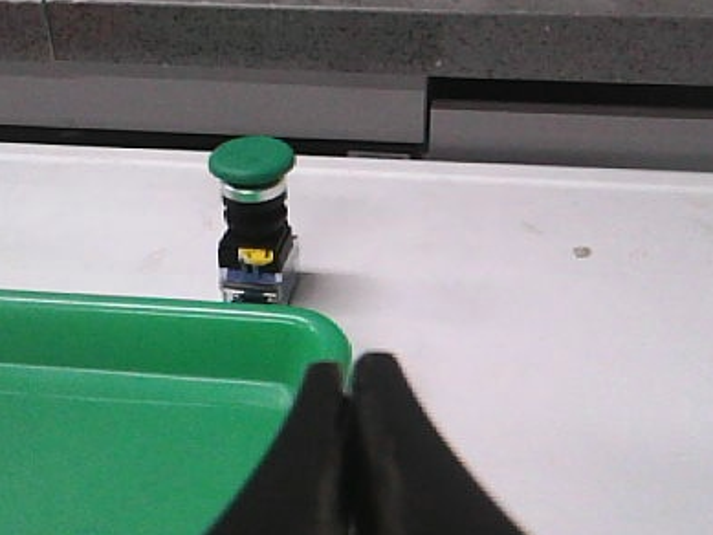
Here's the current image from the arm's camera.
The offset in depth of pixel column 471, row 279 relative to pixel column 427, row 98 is -89 mm.
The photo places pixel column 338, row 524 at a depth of 80 mm.
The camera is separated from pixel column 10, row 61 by 539 mm.
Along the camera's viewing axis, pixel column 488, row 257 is 462 mm out.
